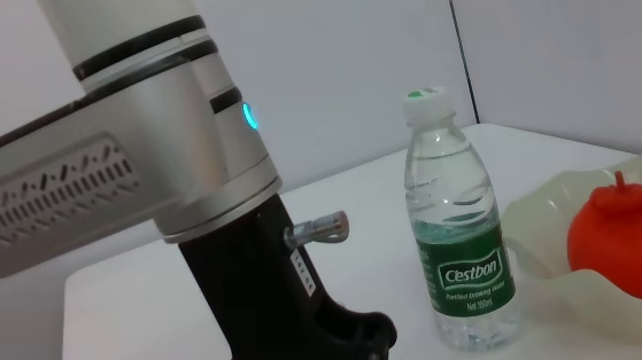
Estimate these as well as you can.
Input: How do the bottle at 462,256 and the pale green fruit plate at 547,216 compare, which is closer to the camera?
Output: the bottle
Input: Compute the real length of the bottle at 462,256. Use centimetres.
Output: about 17.9 cm
Input: If you stretched a string from the bottle at 462,256 straight to the pale green fruit plate at 547,216, how long would it be, in centimetres?
Output: about 13.4 cm
Input: the bottle at 462,256, width
Use centimetres.
Output: about 5.8 cm
Input: what is distance of the orange at 633,233 to the camera
Use centimetres.
Output: about 47.4 cm
